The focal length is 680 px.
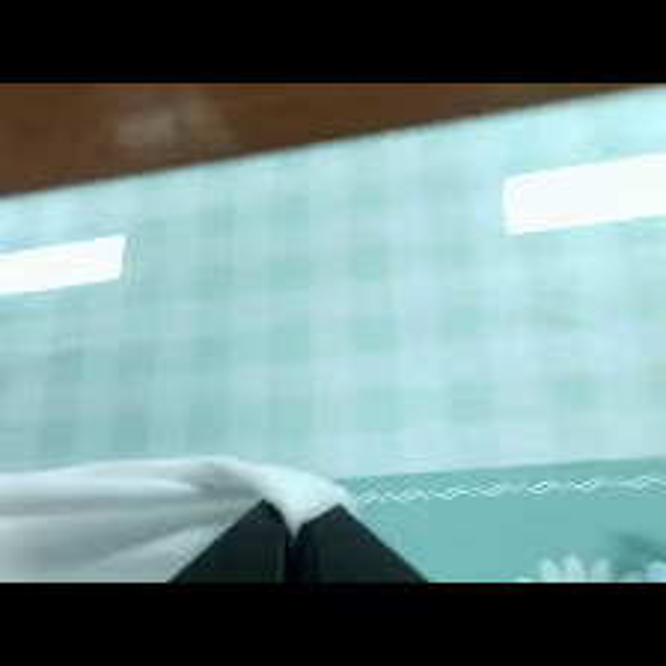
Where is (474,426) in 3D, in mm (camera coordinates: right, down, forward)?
(153, 47, 565)

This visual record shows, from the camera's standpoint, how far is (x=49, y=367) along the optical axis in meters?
0.692

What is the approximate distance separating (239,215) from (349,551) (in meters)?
0.604

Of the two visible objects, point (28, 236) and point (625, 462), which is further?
point (28, 236)

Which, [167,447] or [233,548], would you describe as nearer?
[233,548]

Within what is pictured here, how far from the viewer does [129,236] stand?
0.734m

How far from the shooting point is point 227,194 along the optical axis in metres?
0.726

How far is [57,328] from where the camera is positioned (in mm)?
708

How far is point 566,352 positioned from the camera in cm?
57.4

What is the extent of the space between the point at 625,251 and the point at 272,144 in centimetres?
36.7

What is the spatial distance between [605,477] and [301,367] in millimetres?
266

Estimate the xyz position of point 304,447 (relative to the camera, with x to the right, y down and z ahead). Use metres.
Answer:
(0.014, 0.068, 0.594)

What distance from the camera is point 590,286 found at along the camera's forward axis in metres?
0.591

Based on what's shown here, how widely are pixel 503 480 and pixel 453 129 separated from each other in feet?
1.181

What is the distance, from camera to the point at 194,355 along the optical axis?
65.6 centimetres

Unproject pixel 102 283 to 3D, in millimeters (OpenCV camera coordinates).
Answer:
(-196, -91, 717)

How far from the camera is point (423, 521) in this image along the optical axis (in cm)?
54.6

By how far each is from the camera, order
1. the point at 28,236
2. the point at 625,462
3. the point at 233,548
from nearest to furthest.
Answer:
the point at 233,548 < the point at 625,462 < the point at 28,236

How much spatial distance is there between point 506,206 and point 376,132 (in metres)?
0.161

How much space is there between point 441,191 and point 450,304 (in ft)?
0.407

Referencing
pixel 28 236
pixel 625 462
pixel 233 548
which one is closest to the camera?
pixel 233 548

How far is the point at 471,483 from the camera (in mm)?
549

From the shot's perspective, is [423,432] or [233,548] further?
[423,432]
